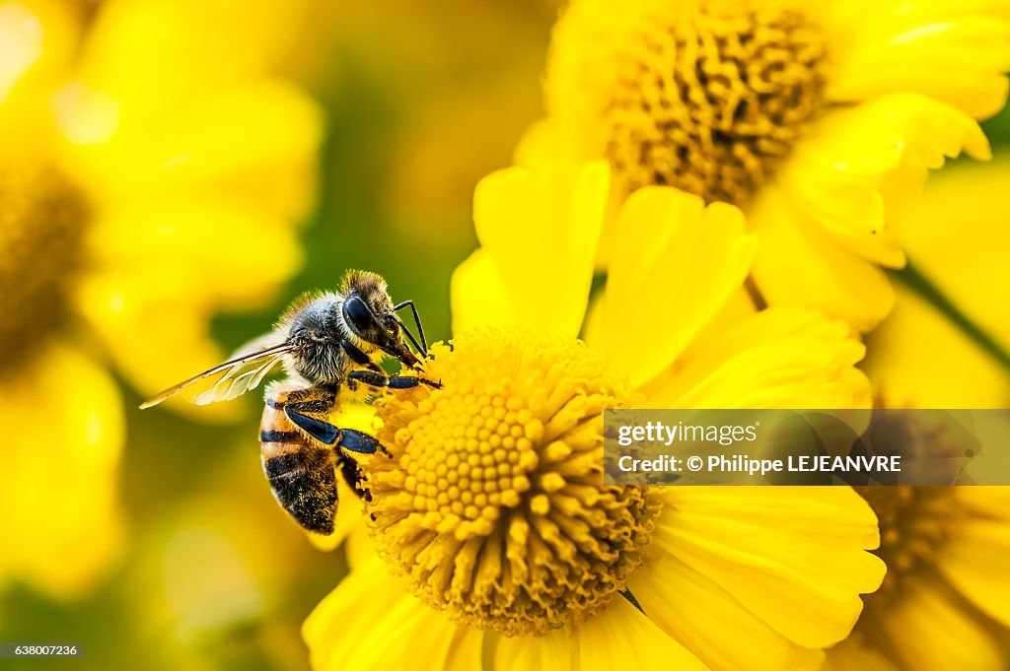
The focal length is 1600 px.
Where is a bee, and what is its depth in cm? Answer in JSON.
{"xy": [314, 389], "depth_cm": 7.6}
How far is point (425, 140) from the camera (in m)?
0.094
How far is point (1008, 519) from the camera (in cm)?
7.3
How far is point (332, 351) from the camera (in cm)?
7.5
